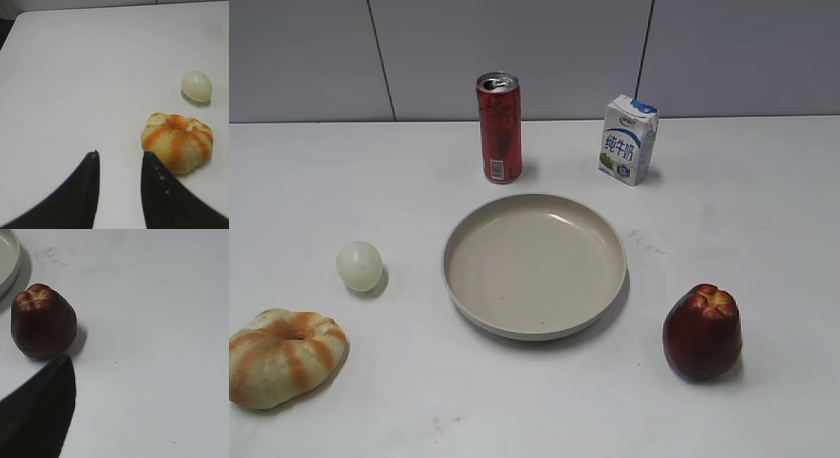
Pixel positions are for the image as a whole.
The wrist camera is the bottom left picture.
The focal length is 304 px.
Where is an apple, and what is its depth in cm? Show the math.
Pixel: (43, 323)
Opposite edges: (44, 284), (44, 359)
Apparent size = 359 − 284 = 75 px
Physical size ≈ 8.6 cm
Distance = focal length × physical size ÷ apparent size = 304 × 8.6 ÷ 75 = 34.9 cm
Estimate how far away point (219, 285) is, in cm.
42.1
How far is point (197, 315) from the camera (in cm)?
39.1
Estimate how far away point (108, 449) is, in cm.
29.4
